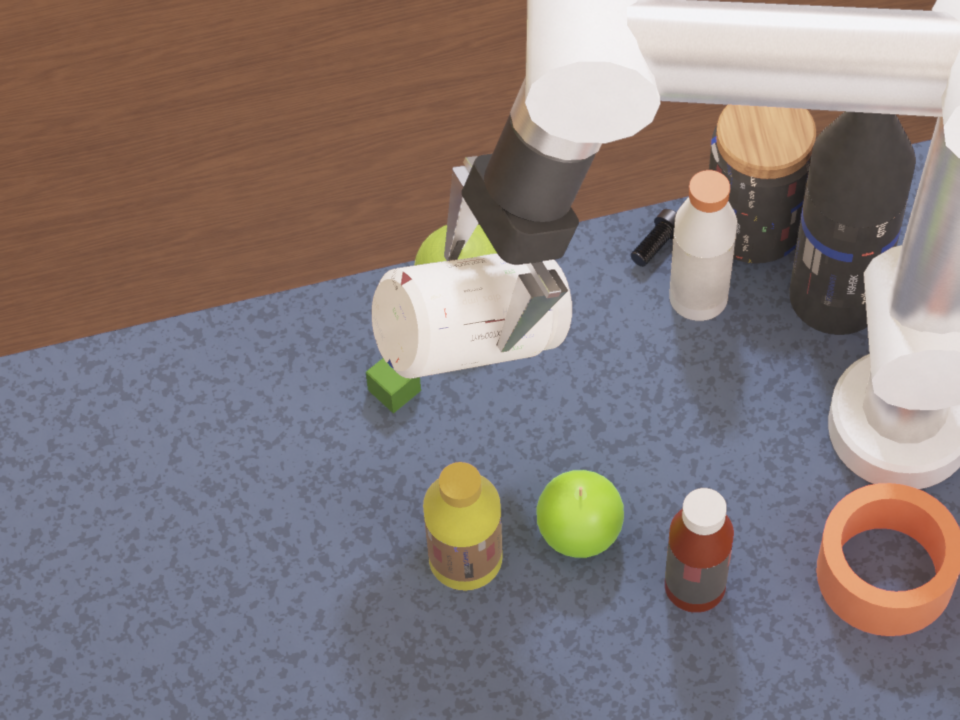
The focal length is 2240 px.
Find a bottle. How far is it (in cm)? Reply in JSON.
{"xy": [463, 528], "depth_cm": 160.7}
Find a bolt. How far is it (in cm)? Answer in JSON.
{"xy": [655, 238], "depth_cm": 182.1}
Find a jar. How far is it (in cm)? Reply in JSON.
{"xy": [764, 175], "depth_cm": 172.4}
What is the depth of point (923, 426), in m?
1.68
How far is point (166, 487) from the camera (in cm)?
173.5
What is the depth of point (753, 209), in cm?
175.8
